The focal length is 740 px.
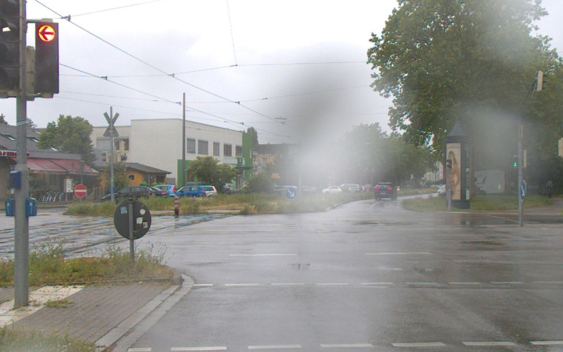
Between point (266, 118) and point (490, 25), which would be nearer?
point (266, 118)

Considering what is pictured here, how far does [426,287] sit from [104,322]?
489 centimetres

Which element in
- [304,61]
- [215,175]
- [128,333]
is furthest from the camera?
[215,175]

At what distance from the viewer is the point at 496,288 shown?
10630 mm

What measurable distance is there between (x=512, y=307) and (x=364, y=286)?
8.00ft

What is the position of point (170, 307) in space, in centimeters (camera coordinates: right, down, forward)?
(-135, 153, 900)

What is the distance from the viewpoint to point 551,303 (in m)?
9.42

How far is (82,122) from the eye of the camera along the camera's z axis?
225 feet

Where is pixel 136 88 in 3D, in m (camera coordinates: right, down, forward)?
(-1.83, -1.06, 9.32)

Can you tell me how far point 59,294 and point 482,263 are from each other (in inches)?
314

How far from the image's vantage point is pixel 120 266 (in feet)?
37.4

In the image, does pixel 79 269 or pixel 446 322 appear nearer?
pixel 446 322

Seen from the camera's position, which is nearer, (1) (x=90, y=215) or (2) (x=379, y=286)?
(2) (x=379, y=286)

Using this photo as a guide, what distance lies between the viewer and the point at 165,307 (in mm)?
8919

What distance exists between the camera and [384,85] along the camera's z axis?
2100 inches

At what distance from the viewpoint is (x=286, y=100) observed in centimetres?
3597

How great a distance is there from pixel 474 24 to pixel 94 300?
160 ft

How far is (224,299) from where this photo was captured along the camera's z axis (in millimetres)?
9597

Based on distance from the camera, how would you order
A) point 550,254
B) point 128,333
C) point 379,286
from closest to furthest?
point 128,333, point 379,286, point 550,254

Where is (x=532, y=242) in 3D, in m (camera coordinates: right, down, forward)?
(6.24, 1.58, 18.23)

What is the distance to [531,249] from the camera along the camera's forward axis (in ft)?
54.7

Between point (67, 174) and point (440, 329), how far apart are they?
210ft

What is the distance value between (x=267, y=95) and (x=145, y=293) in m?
26.7
